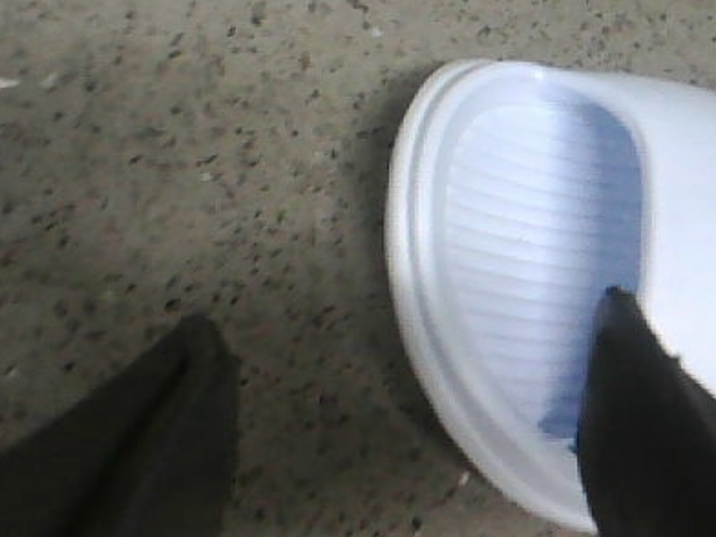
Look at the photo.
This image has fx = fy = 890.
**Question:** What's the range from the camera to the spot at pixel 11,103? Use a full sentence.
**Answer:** From the lens, the spot at pixel 11,103 is about 180 mm away.

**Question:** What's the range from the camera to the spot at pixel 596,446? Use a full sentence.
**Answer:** From the lens, the spot at pixel 596,446 is about 112 mm away.

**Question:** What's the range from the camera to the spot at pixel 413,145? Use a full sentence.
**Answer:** From the lens, the spot at pixel 413,145 is about 178 mm away.

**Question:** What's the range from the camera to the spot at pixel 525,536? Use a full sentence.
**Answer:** From the lens, the spot at pixel 525,536 is about 204 mm away.

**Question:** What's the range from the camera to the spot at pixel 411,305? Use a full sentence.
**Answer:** From the lens, the spot at pixel 411,305 is about 177 mm away.

